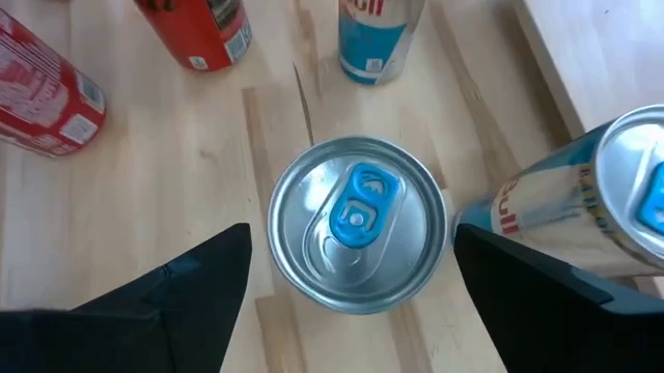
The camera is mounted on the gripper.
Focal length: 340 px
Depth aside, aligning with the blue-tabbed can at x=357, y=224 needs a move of 0.3 cm left and 1.3 cm up.
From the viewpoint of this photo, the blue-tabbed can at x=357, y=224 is 9.2 cm away.
